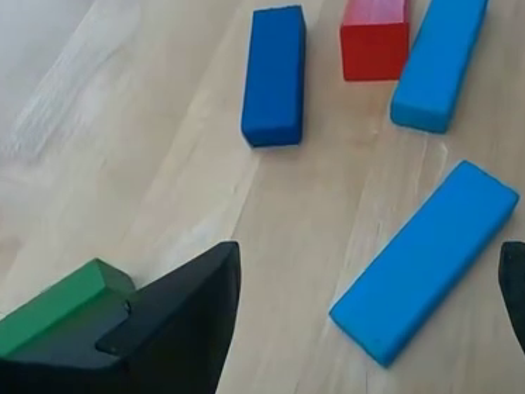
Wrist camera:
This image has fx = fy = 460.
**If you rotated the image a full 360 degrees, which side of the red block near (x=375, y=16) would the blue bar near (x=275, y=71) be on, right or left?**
left

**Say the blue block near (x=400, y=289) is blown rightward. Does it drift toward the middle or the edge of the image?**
the edge

